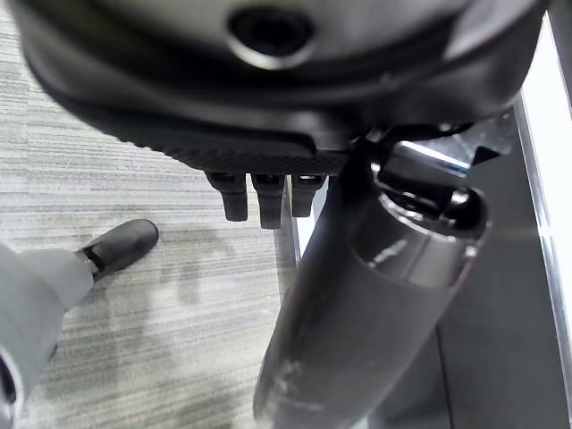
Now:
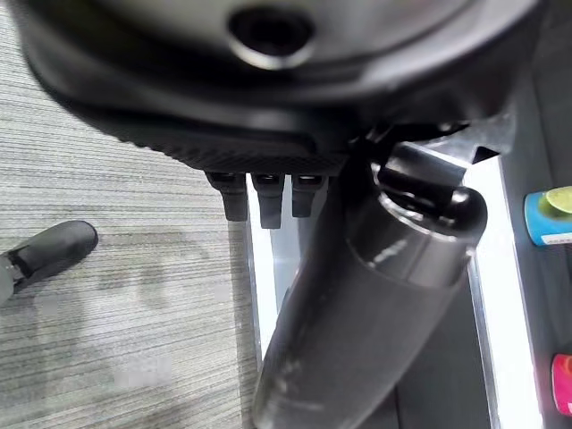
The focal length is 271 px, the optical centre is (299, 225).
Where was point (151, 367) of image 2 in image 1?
[208, 355]
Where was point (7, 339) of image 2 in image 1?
[83, 327]
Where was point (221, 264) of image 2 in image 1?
[267, 259]
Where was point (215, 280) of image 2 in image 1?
[263, 274]
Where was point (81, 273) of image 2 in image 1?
[145, 267]
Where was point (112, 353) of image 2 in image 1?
[173, 341]
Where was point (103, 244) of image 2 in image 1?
[163, 240]
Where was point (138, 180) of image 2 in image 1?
[191, 181]
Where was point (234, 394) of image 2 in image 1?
hidden
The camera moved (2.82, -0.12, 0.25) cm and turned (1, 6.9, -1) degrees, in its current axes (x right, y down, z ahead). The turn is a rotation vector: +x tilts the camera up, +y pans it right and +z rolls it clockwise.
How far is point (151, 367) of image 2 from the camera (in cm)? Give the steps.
Match in image 1: (208, 355)
Lens distortion: small
Corrected for the turn = (208, 355) rotated by (-1, -6.9, 1) degrees = (166, 366)
Shift in x = 166 - 151 = 15 px
Pixels from centre = 166 - 299 = -133 px
Depth = (focal length * move right - pixels from centre * move ahead) / shift = (271 * 2.82 - (-133) * 0.25) / 15 = (764.22 - (-33.25)) / 15 = 797.47 / 15 = 53.2 cm
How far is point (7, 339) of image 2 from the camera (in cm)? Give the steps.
Match in image 1: (83, 327)
Lens distortion: too large to triangulate
Depth by eye ~ 43.4 cm
